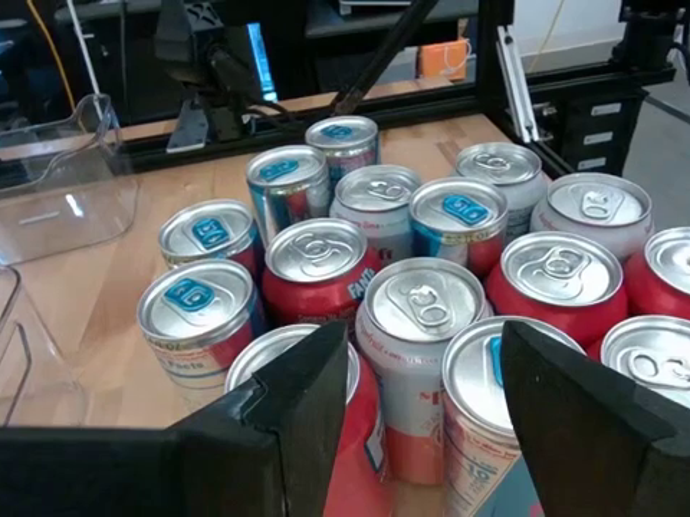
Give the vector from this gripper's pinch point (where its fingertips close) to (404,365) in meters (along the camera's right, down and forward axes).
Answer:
(0.009, 0.024, 0.084)

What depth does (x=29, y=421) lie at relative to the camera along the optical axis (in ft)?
1.089

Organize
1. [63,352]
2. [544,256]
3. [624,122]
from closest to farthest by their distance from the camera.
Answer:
[544,256] → [63,352] → [624,122]

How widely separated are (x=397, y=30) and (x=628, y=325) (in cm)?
52.0

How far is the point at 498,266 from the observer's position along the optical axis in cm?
22.7

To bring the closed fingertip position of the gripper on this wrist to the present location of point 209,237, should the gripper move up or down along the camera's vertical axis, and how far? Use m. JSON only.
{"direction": "up", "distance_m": 0.031}

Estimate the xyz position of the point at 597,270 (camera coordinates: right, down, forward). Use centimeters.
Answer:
(11.9, 0.6, 21.3)

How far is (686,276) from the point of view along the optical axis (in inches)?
7.80

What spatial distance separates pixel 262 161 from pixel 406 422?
186 millimetres

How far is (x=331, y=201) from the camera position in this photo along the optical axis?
1.012ft

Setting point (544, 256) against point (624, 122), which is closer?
point (544, 256)

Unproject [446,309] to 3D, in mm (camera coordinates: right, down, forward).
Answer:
(44, 22, 200)

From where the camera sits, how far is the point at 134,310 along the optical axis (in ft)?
1.351

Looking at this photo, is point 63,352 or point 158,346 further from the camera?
point 63,352

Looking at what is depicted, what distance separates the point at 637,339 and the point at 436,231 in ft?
0.327

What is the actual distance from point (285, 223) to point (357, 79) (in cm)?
39.4

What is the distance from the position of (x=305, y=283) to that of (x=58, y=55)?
8.290 feet

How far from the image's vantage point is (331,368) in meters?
0.087

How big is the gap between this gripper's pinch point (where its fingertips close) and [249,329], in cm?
11.4

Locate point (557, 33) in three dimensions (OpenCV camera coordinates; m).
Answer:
(1.369, -1.453, 2.933)

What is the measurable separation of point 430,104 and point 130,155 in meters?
0.419

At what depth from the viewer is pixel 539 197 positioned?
0.277 meters

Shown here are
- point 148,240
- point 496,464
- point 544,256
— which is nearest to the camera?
point 496,464

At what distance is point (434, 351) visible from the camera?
188 mm

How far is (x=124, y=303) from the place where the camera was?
0.422 metres

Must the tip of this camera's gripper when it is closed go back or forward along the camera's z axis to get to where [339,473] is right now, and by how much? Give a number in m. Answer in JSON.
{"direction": "forward", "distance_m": 0.069}

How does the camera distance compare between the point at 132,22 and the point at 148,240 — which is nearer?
the point at 148,240
